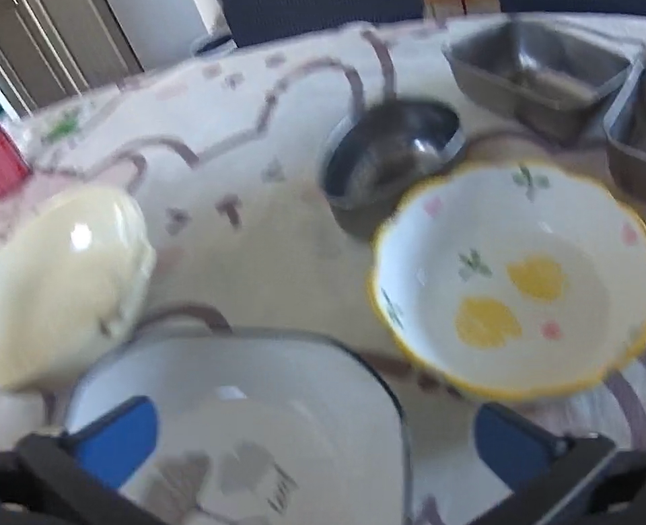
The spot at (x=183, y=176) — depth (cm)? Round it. 45 centimeters
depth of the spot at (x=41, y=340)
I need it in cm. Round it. 36 centimeters
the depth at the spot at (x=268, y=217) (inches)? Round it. 15 inches
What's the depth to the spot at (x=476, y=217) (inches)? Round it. 12 inches
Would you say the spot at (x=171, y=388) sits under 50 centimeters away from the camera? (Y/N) Y
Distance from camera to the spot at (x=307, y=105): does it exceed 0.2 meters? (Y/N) Y
